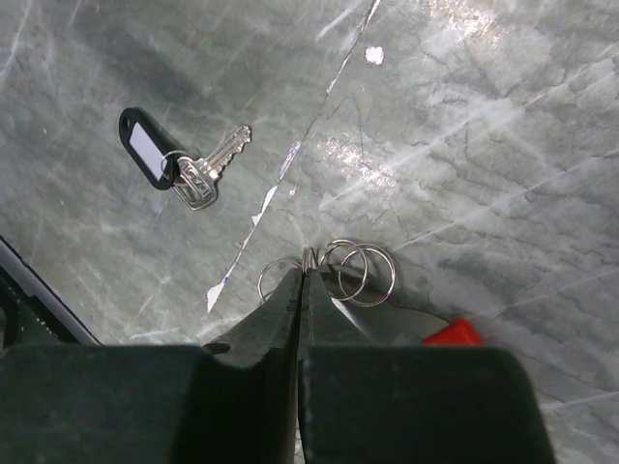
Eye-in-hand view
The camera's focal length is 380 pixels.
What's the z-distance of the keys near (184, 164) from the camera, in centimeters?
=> 17.9 centimeters
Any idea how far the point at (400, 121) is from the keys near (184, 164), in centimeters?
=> 10.3 centimeters
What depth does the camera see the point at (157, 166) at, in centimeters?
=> 18.3 centimeters
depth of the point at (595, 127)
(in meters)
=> 0.108 meters
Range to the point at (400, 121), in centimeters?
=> 13.2 centimeters
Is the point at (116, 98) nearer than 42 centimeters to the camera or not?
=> Yes
